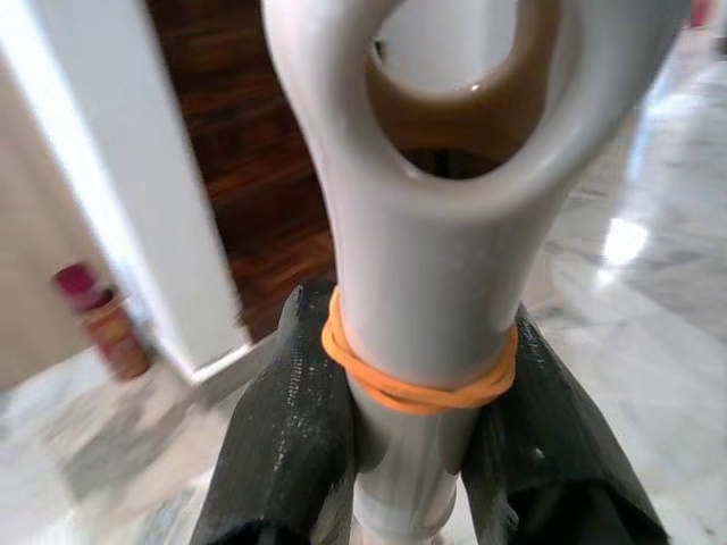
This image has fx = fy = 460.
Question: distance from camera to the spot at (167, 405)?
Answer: 40.8 in.

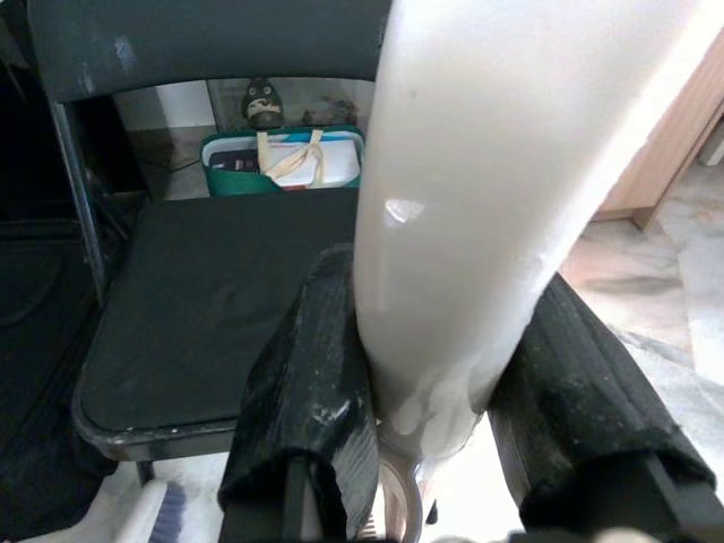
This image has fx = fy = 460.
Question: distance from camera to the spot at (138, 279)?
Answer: 21.2 in.

